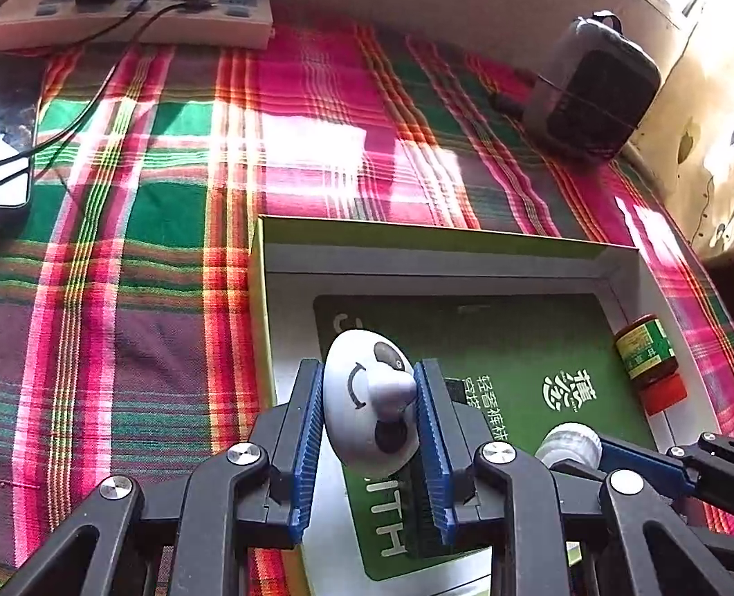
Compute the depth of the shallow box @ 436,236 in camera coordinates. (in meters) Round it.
0.19 m
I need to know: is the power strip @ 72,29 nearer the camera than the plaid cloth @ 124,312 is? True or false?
False
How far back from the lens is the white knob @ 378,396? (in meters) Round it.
0.11 m
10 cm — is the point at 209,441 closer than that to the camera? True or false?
False
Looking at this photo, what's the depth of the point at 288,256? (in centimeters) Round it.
17 cm
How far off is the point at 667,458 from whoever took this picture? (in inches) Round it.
5 in
